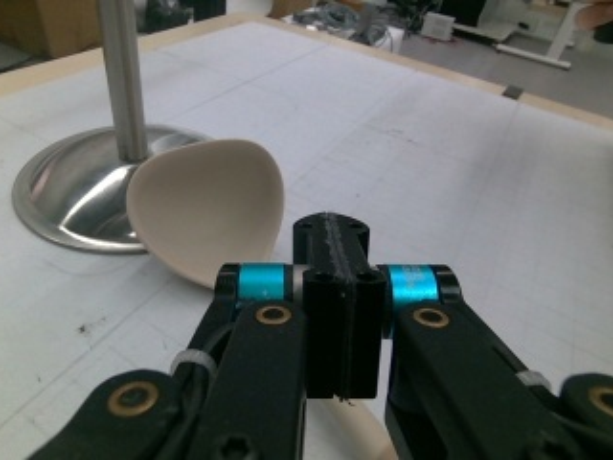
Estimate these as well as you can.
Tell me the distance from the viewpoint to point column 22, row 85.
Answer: 37.1 cm.
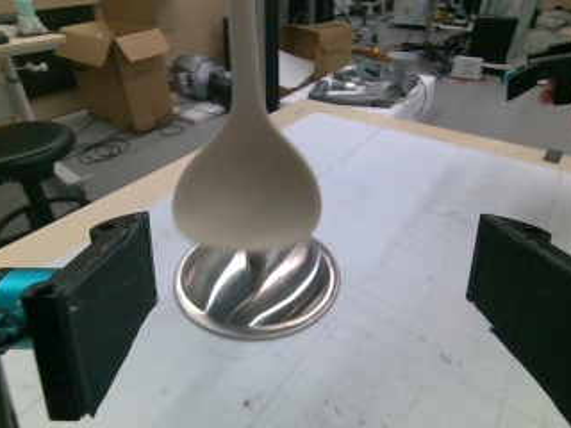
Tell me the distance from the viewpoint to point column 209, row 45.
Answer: 316.3 cm.
